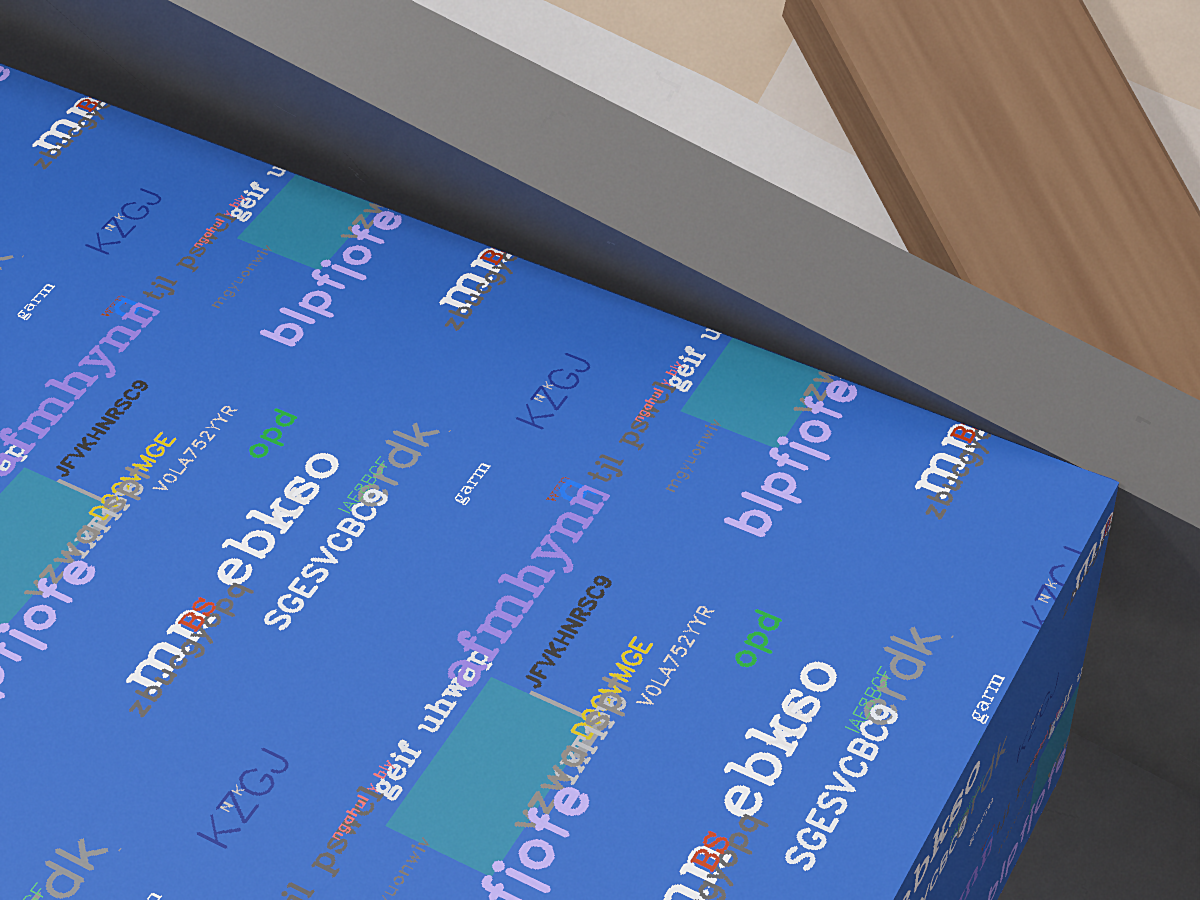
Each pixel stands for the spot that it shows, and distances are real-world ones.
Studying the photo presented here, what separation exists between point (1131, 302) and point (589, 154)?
0.566ft

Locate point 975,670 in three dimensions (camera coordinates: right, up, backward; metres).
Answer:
(0.034, -0.020, -0.211)

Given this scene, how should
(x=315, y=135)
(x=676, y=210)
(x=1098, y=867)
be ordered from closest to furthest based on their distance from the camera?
1. (x=676, y=210)
2. (x=315, y=135)
3. (x=1098, y=867)

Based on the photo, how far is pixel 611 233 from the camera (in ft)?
0.761

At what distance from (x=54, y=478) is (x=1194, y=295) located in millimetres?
214

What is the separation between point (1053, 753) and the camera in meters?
0.252

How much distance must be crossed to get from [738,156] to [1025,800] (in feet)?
0.614

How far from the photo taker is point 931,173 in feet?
1.256

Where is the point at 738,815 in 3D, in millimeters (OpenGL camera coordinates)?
(12, -32, -202)

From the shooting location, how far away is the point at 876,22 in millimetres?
387

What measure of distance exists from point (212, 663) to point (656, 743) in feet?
0.138

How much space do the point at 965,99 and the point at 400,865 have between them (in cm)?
22.1

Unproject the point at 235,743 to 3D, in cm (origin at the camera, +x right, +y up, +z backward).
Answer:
(-3.3, -2.6, -20.9)

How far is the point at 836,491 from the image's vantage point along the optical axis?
22.5 cm

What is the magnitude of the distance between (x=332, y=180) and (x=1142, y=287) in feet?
0.525

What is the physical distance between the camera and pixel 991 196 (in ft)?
1.254

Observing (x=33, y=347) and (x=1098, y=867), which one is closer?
(x=33, y=347)

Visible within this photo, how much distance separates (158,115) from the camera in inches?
11.38

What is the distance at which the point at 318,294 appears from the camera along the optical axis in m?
0.246

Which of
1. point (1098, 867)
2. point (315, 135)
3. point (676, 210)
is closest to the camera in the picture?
point (676, 210)

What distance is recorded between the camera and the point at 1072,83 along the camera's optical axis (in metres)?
0.386

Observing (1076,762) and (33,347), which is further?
(1076,762)
